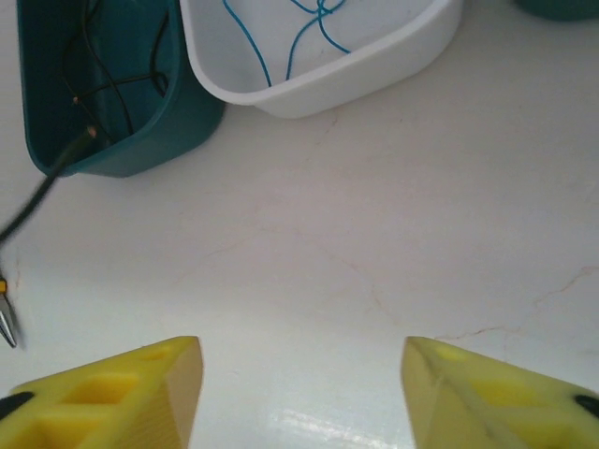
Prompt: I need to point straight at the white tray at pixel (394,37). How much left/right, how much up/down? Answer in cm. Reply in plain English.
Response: The planar move that aligns the end effector with the white tray at pixel (394,37) is 4.2 cm to the right and 7.3 cm up.

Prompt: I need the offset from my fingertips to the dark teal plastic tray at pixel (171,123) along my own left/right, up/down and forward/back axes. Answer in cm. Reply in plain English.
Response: The move that takes the tool tip to the dark teal plastic tray at pixel (171,123), in its own frame, is 8.5 cm to the left, 2.3 cm up and 17.4 cm forward.

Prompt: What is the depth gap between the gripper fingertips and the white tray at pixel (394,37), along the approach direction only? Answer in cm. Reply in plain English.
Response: Ignoring sideways offset, the white tray at pixel (394,37) is ahead of the fingertips along the approach axis by 12.0 cm.

